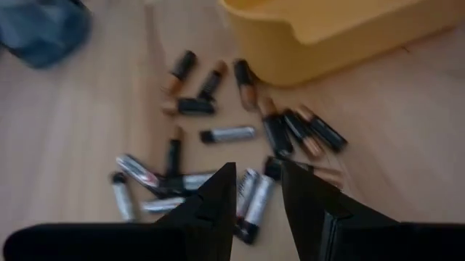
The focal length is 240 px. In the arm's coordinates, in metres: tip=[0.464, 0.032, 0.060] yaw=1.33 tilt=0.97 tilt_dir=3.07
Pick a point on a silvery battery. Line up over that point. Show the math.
Silvery battery: pixel (254, 216)
Going straight down, the gripper lands at: (269, 206)
Offset right in the image: about -0.010 m
Offset up in the image: about -0.007 m
Image right, in the arm's axes = (cos(yaw), sin(yaw)) = (cos(1.33), sin(1.33)) = (0.238, 0.971)
Image up, in the arm's axes = (-sin(yaw), cos(yaw)) = (-0.971, 0.238)
Move = offset right * image right + offset up * image up = -0.010 * (0.238, 0.971) + (-0.007) * (-0.971, 0.238) = (0.004, -0.011) m
New position = tip + move = (0.464, 0.032) + (0.004, -0.011) = (0.468, 0.021) m
Distance to move = sqrt(0.004^2 + (-0.011)^2) = 0.012 m
Already lined up (within 0.02 m)? 0.012 < 0.02, so yes
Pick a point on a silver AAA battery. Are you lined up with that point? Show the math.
Silver AAA battery: pixel (241, 133)
Going straight down, the gripper lands at: (269, 206)
Offset right in the image: about -0.016 m
Offset up in the image: about 0.055 m
Image right, in the arm's axes = (cos(yaw), sin(yaw)) = (cos(1.33), sin(1.33)) = (0.238, 0.971)
Image up, in the arm's axes = (-sin(yaw), cos(yaw)) = (-0.971, 0.238)
Move = offset right * image right + offset up * image up = -0.016 * (0.238, 0.971) + 0.055 * (-0.971, 0.238) = (-0.057, -0.002) m
New position = tip + move = (0.464, 0.032) + (-0.057, -0.002) = (0.407, 0.030) m
Distance to move = sqrt((-0.057)^2 + (-0.002)^2) = 0.057 m
Lined up (within 0.02 m)? 0.057 >= 0.02, so no
